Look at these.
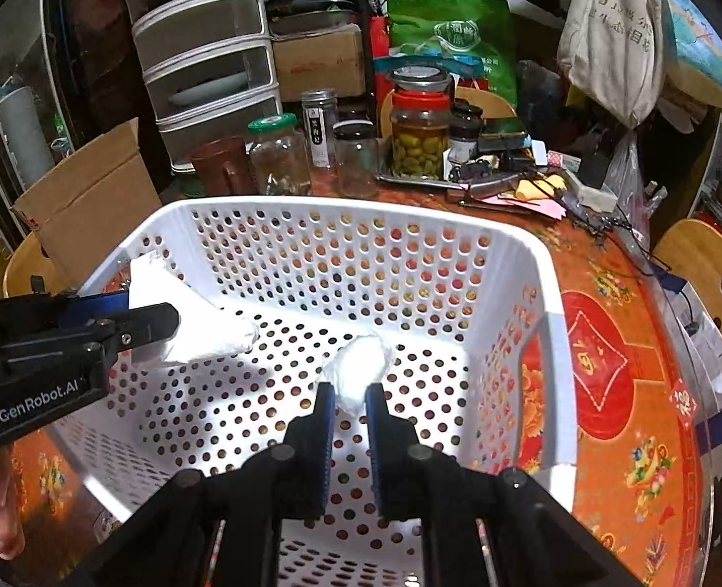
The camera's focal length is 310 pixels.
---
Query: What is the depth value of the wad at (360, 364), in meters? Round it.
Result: 0.12 m
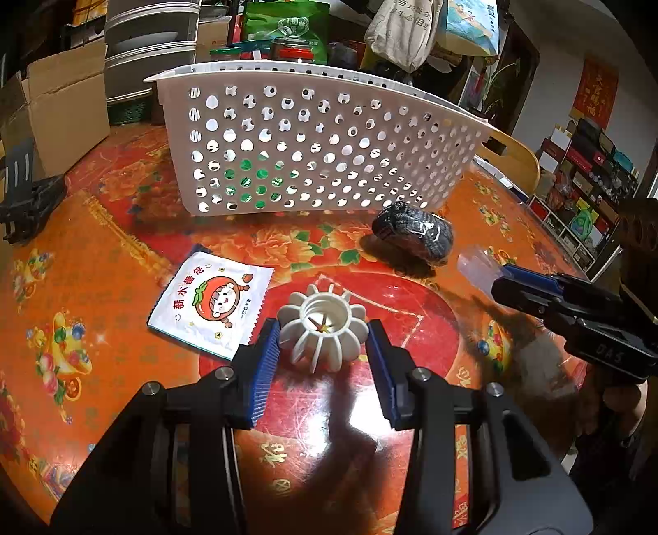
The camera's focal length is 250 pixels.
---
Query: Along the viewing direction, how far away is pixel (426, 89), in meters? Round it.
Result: 0.86 m
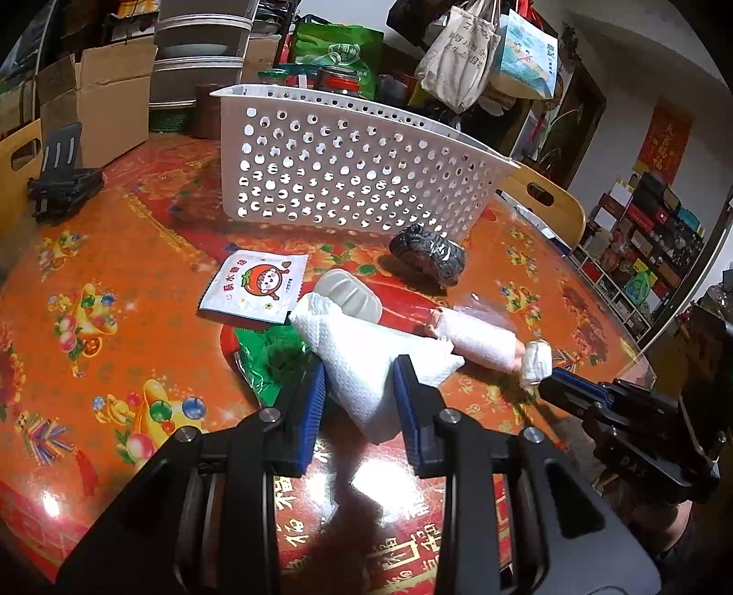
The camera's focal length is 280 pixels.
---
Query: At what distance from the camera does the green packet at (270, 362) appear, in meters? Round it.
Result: 0.14 m
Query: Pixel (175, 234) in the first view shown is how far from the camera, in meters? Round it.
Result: 0.24 m
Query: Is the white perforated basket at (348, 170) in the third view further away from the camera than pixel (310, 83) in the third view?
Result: no
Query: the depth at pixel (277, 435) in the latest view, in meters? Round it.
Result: 0.07 m
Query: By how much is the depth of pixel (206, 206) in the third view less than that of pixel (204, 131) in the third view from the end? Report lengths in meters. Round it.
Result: 0.15 m
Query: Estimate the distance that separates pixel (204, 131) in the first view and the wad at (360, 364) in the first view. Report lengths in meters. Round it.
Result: 0.49 m
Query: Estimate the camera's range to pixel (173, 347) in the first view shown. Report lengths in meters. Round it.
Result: 0.14 m
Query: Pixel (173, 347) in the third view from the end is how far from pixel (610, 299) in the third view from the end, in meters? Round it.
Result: 0.44 m
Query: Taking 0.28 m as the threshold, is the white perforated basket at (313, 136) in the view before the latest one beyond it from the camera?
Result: no
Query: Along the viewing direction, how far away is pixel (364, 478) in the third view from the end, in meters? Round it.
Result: 0.18 m
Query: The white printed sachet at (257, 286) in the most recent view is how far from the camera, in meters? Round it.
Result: 0.18 m
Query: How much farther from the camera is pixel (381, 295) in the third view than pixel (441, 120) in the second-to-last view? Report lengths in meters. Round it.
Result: 0.07 m
